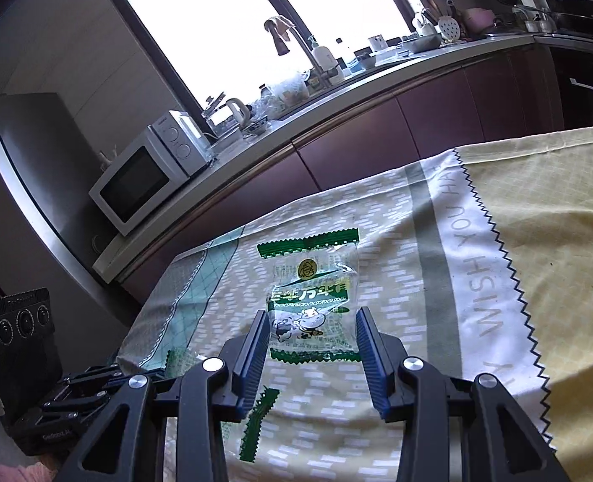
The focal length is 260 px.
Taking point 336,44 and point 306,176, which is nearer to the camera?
point 306,176

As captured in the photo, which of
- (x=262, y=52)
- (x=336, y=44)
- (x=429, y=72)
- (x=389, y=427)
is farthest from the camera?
(x=262, y=52)

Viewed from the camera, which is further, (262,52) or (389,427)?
(262,52)

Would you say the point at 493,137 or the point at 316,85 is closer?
the point at 493,137

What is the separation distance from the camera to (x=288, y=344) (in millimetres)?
116

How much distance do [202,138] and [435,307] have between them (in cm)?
102.4

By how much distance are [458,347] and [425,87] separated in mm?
798

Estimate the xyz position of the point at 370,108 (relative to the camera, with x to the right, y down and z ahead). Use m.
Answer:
(0.203, -0.377, 0.637)

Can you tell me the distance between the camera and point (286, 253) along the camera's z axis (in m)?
0.16

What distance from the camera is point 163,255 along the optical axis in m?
0.71

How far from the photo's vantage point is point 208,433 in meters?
0.05

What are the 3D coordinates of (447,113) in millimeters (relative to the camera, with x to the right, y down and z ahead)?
(491, -431, 675)

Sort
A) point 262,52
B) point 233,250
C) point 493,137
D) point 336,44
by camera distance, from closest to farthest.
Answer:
point 233,250 < point 493,137 < point 336,44 < point 262,52

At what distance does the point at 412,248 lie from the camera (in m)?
0.21

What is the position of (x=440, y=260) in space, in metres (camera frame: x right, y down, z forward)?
(0.116, 0.015, 0.187)

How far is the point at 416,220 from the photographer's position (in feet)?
0.75

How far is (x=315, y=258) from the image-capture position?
15.2 cm

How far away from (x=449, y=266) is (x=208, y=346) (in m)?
0.26

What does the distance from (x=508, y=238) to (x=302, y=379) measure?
20.0cm

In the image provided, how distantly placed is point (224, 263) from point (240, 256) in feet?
0.11

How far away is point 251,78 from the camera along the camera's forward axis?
1.11 m

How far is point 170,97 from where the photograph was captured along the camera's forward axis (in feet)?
3.18

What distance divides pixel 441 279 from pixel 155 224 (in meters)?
0.72
